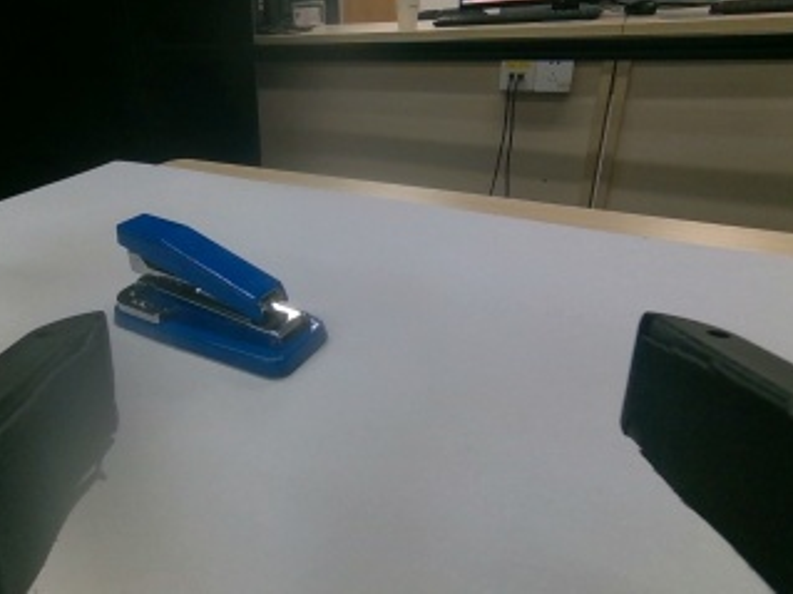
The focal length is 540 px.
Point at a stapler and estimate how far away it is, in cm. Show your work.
Pixel: (202, 301)
Edge pixels: (195, 351), (232, 253)
Apparent size = √((232 − 195)² + (351 − 253)²) = 105 px
Actual size ≈ 5.7 cm
Distance from the camera = focal length × actual size ÷ apparent size = 540 × 5.7 ÷ 105 = 29.3 cm
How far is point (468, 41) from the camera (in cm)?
105.7
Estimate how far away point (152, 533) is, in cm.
19.9
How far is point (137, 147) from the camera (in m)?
1.10
